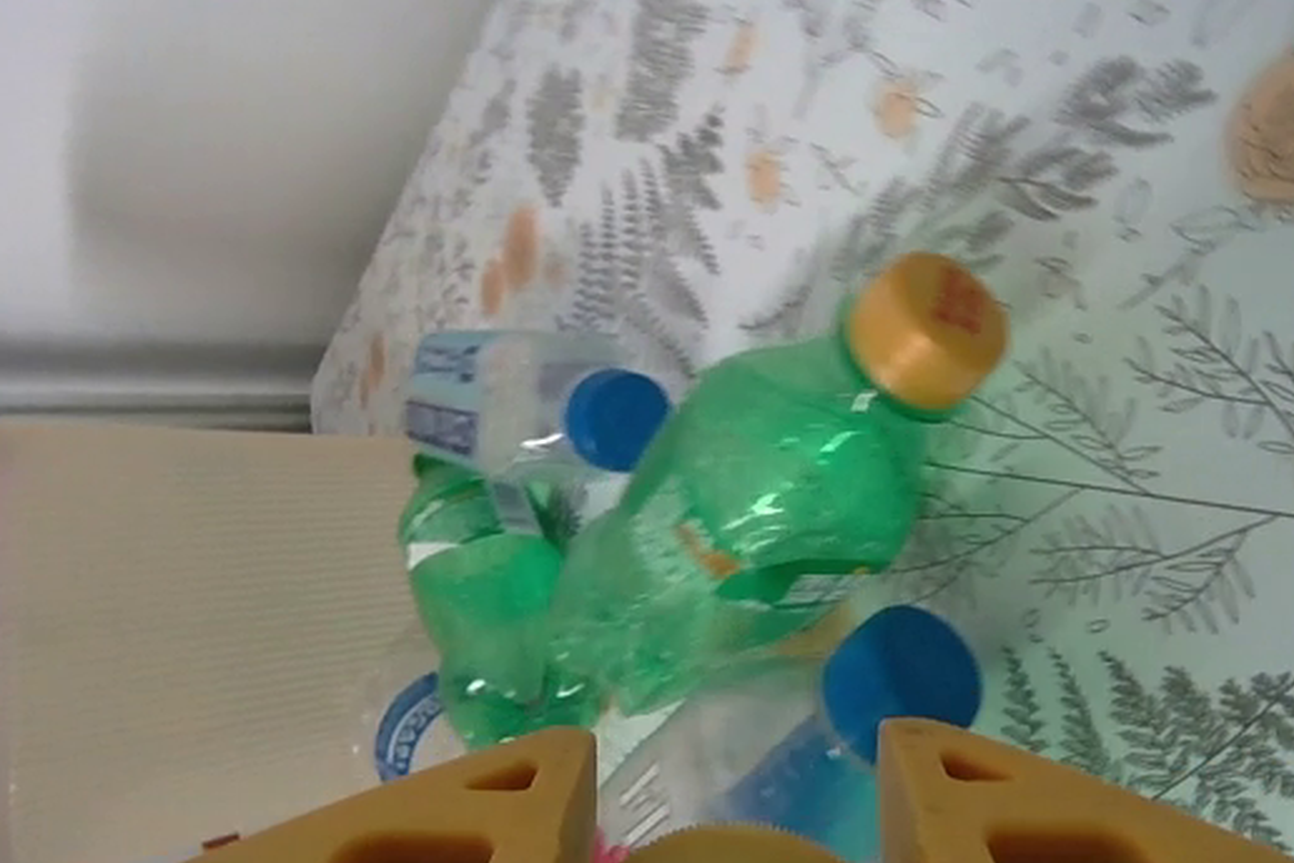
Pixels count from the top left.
<question>would the bottle at (771, 495) be more than 3 centimetres across
a: No
b: Yes</question>
<answer>b</answer>
<question>From where this photo was taken, how far away is the bottle at (771, 495)?
a: 32.1 centimetres
b: 20.9 centimetres
c: 8.8 centimetres
d: 13.6 centimetres</question>
<answer>b</answer>
